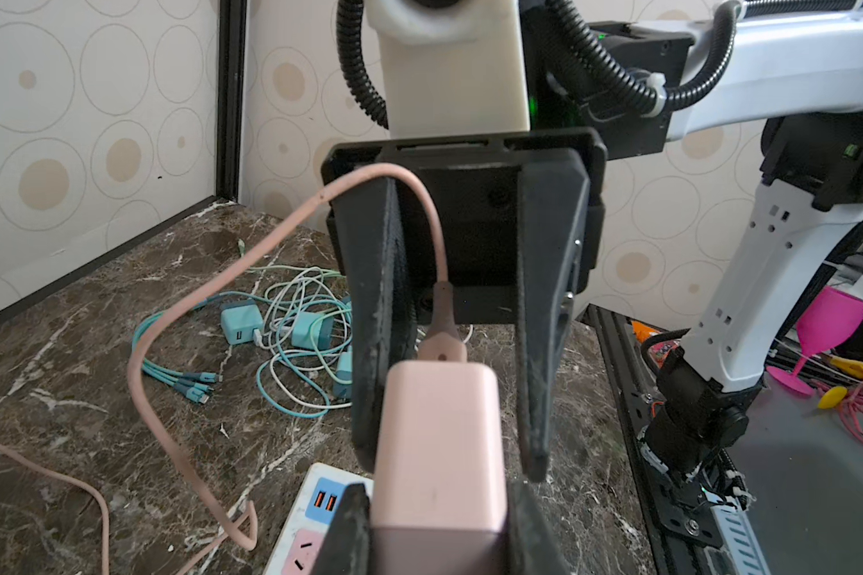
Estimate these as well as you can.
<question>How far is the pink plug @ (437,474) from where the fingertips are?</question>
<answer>2.0cm</answer>
